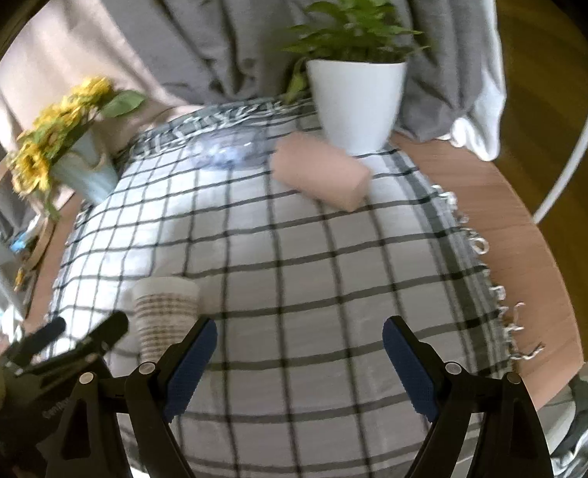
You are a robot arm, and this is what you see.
Q1. Distance of the cup at (166, 314) from the lens?
Options: 53 mm | 98 mm | 180 mm | 29 mm
A1. 180 mm

Q2. depth of the white plant pot at (355, 104)
Options: 441 mm | 280 mm | 112 mm | 177 mm
A2. 280 mm

Q3. Based on this photo, what's the distance between the white plant pot at (355, 104) and the spot at pixel (364, 161)?
Options: 169 mm | 94 mm | 303 mm
A3. 94 mm

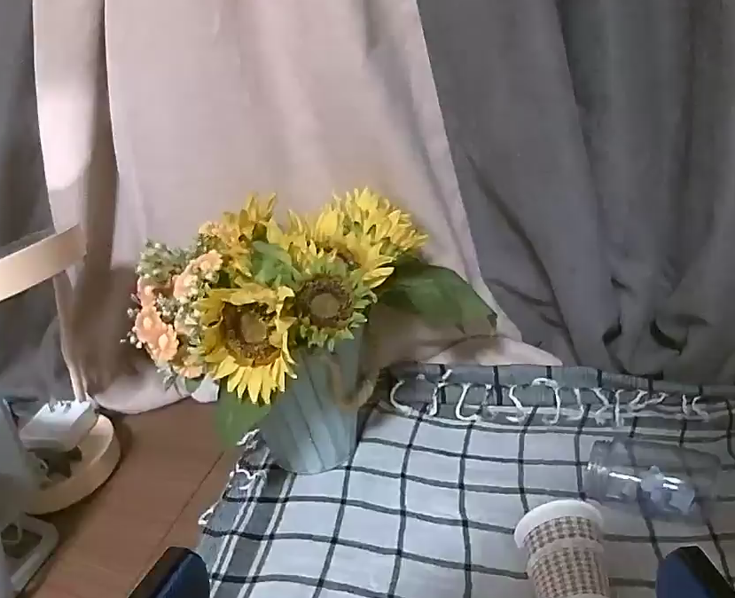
Q4. Distance of the patterned paper cup at (566, 573) from the lens?
Options: 1708 mm | 568 mm | 328 mm | 985 mm
A4. 328 mm

Q5. depth of the spot at pixel (456, 200)
Options: 633 mm | 1045 mm | 383 mm | 232 mm
A5. 633 mm

Q6. Based on this photo, what's the distance between the patterned paper cup at (566, 573) and the wooden counter at (147, 495)?
Options: 456 mm | 322 mm
A6. 456 mm

